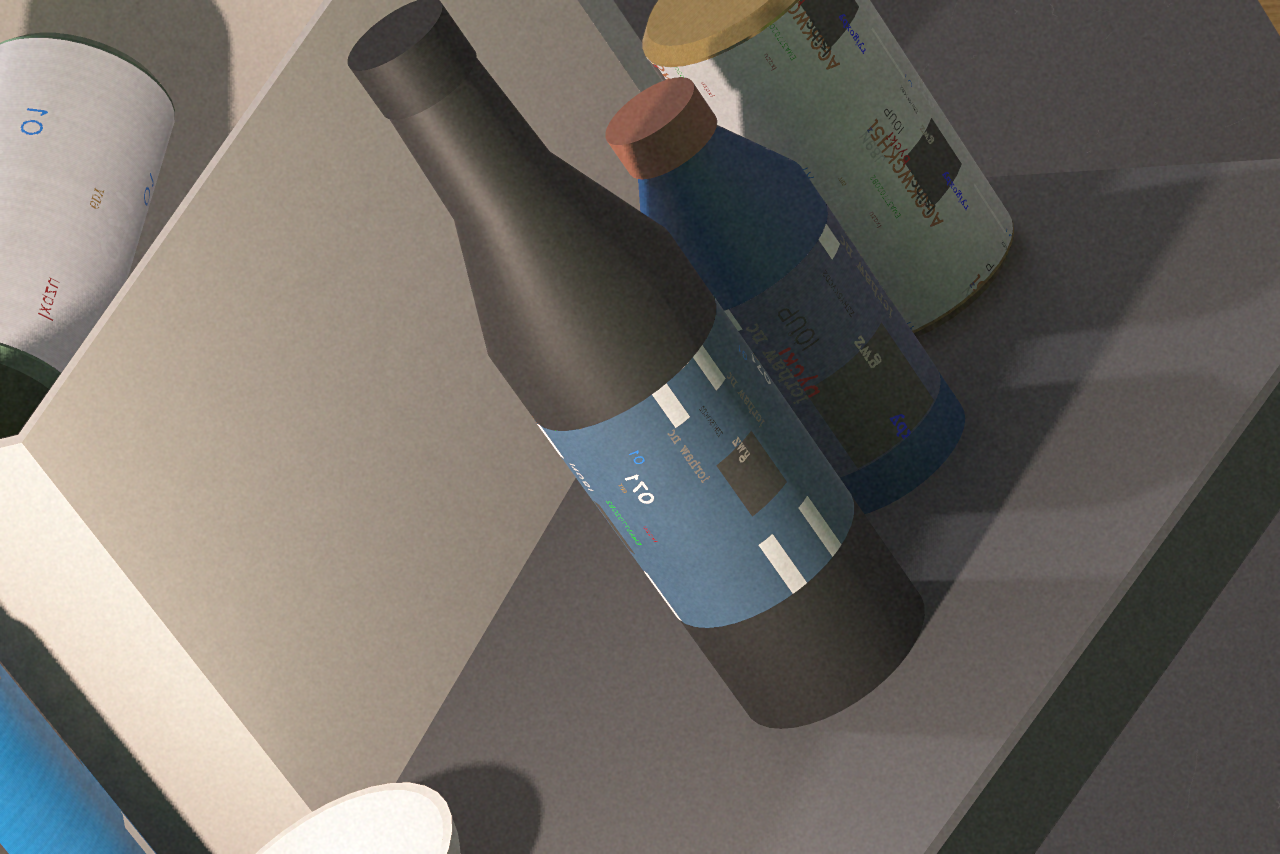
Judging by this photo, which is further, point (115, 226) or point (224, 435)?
point (115, 226)

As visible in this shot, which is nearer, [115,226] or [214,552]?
[214,552]

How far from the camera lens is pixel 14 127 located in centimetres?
161.5

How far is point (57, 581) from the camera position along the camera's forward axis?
146.5 cm

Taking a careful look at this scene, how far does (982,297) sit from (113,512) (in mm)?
285

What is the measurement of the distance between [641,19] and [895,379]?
278.2cm

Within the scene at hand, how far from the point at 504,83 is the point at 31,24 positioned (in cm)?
22.3

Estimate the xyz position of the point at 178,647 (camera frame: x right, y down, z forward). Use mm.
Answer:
(-134, 64, 1464)

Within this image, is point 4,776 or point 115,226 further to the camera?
point 115,226

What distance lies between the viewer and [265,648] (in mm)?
1489

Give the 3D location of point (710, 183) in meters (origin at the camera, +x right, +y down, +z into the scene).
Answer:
(0.020, -0.070, 1.447)

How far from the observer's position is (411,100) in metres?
1.333

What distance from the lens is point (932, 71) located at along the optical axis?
3859 millimetres

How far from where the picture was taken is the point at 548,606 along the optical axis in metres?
1.556

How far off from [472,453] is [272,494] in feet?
0.305

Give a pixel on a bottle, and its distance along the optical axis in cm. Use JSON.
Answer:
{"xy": [792, 291], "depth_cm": 145.5}

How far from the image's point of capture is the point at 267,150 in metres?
1.526

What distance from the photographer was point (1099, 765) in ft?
9.879
